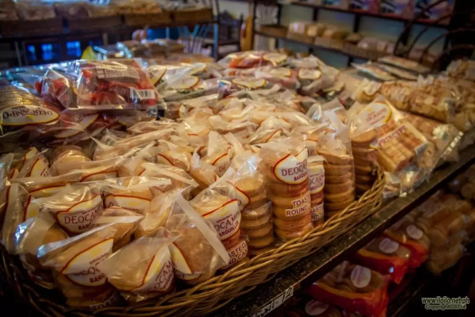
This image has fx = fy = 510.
Q1. Find the real distance, not the image one, between the wicker basket seen at (93,23) and the stacked cookie seen at (255,214). Reply in plain English.
A1. I'd say 1.75 m.

Q2. Which would the camera see as farther away: the wicker basket seen at (93,23) or the stacked cookie seen at (255,214)? Reply in plain English.
A2. Farther: the wicker basket

Q3. From where the camera sits, does the red printed package seen at (385,257) lie nearer than the clear plastic bag seen at (113,86)?
A3. no

